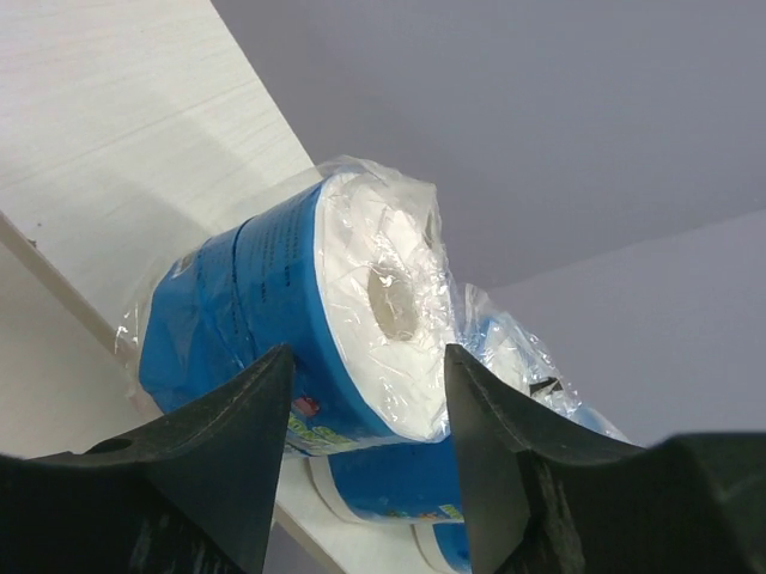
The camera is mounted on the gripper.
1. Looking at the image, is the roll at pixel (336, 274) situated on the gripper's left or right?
Left.
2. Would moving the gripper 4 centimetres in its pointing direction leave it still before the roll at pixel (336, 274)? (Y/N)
N.
